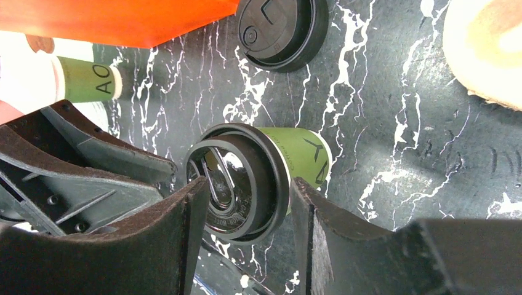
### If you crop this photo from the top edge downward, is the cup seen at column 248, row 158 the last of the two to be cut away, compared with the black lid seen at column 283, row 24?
yes

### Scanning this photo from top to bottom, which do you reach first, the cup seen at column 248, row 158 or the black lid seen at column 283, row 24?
the black lid

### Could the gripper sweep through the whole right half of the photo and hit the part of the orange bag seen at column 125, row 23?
no

